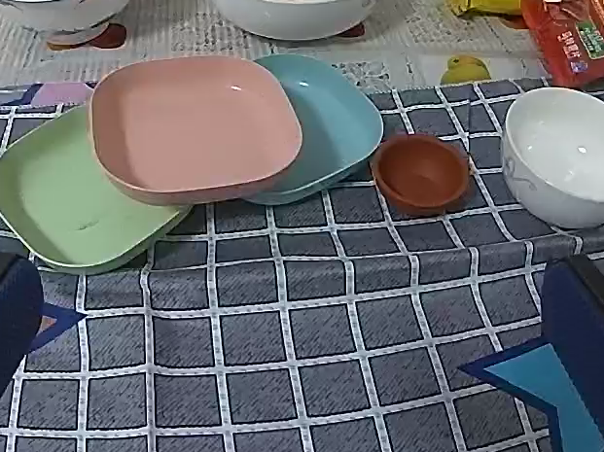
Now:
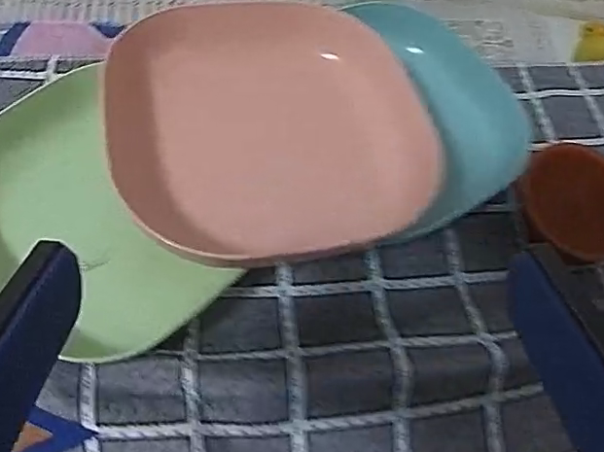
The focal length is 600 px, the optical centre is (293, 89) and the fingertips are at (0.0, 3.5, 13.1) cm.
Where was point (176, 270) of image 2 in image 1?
[140, 220]
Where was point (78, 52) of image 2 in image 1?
[77, 99]
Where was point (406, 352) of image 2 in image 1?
[284, 263]
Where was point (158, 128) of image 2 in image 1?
[125, 135]
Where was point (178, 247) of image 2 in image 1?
[135, 192]
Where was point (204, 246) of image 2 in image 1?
[150, 188]
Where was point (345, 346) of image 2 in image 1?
[244, 260]
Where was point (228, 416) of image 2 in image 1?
[169, 304]
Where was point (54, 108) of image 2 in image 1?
[62, 132]
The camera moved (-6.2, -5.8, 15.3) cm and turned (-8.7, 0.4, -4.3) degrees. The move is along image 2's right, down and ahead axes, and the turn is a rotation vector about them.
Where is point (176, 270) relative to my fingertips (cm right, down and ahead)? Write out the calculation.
Match in image 1: (140, 220)
Lens distortion: small
Without the rotation = (140, 220) rotated by (8.7, -0.4, 4.3) degrees = (133, 115)
Disparity in y = 115 - 270 = -155 px
Pixels from centre = 115 - 89 = 26 px
Depth = (focal length * move down - pixels from centre * move ahead) / disparity = (600 * (-5.8) - 26 * 15.3) / (-155) = (-3480 - 397.8) / (-155) = -3877.8 / (-155) = 25.0 cm
Right of the camera: about -5.1 cm
Down from the camera: about 7.9 cm
From the fingertips = (right, down, depth) - fingertips = (-5.1, 7.9, 25.0) - (0.0, 3.5, 13.1) = (-5.1, 4.4, 11.9) cm
Between the fingers? no
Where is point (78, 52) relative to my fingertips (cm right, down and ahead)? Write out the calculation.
Match in image 1: (77, 99)
Lens distortion: small
Without the rotation = (77, 99) rotated by (8.7, -0.4, 4.3) degrees = (73, -9)
Disparity in y = -9 - 52 = -61 px
Pixels from centre = -9 - 89 = -98 px
Depth = (focal length * move down - pixels from centre * move ahead) / disparity = (600 * (-5.8) - (-98) * 15.3) / (-61) = (-3480 - (-1499.4)) / (-61) = -1980.6 / (-61) = 32.5 cm
Right of the camera: about -12.2 cm
Down from the camera: about -2.1 cm
From the fingertips = (right, down, depth) - fingertips = (-12.2, -2.1, 32.5) - (0.0, 3.5, 13.1) = (-12.2, -5.6, 19.4) cm
Between the fingers? no
